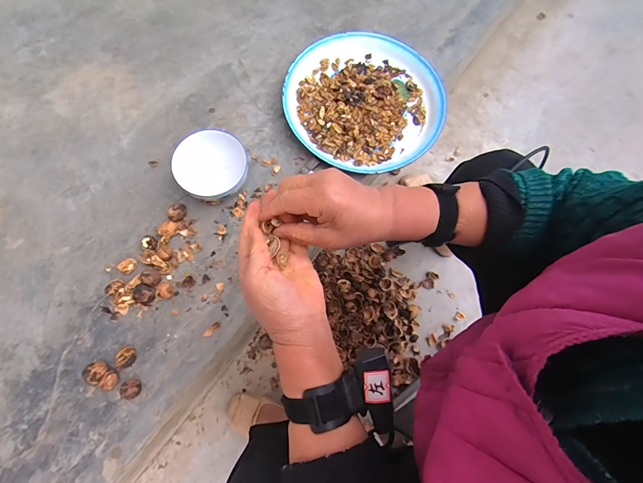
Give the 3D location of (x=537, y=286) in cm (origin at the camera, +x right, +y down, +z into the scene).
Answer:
(15.3, 3.2, 24.2)

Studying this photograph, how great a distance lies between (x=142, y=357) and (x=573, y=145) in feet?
4.122

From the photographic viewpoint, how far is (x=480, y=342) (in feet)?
0.881

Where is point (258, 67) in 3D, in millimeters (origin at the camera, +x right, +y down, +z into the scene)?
(-150, -409, 793)

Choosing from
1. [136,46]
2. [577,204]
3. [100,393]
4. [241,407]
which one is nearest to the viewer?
[577,204]

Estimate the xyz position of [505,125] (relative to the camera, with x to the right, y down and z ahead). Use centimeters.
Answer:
(56.2, -35.3, 103.9)

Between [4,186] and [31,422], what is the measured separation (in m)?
0.469

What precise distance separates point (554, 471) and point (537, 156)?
400 mm

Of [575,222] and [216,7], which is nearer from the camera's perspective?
[575,222]

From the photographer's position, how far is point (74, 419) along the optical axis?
569mm

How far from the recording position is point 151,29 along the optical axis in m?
0.831

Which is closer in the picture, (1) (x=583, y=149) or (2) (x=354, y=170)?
(2) (x=354, y=170)

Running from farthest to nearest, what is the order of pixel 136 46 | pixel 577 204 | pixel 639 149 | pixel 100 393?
pixel 639 149 > pixel 136 46 > pixel 100 393 > pixel 577 204

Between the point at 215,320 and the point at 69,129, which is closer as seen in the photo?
the point at 215,320

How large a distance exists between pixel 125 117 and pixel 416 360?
0.869m

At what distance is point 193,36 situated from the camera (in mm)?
823

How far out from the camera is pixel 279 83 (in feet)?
2.559

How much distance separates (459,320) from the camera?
2.807 ft

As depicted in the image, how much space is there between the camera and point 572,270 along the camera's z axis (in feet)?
0.736

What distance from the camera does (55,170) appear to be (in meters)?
0.700

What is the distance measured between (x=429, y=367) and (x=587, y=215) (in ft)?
0.729

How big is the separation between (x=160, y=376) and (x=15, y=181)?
0.517 metres

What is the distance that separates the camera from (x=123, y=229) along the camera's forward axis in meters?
0.667
